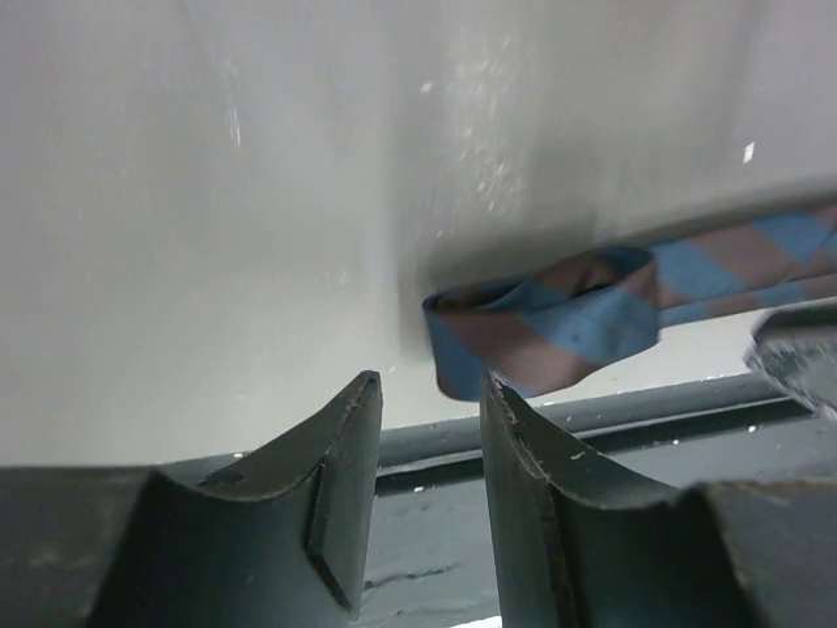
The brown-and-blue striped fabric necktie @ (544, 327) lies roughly 5 centimetres from the fingertips.
